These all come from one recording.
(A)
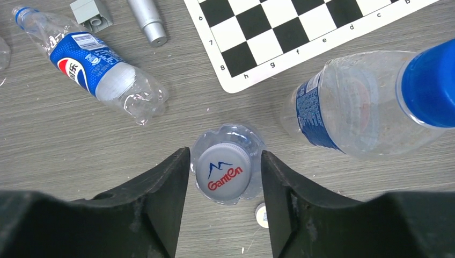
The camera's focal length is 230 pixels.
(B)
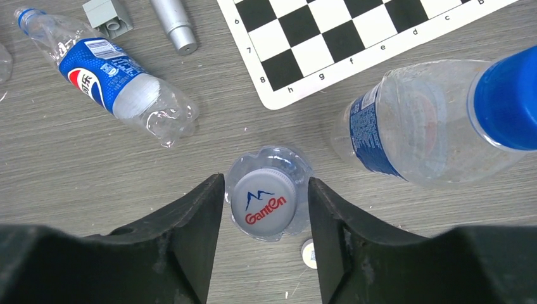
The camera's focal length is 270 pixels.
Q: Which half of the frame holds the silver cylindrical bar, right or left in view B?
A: left
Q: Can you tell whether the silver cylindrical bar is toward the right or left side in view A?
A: left
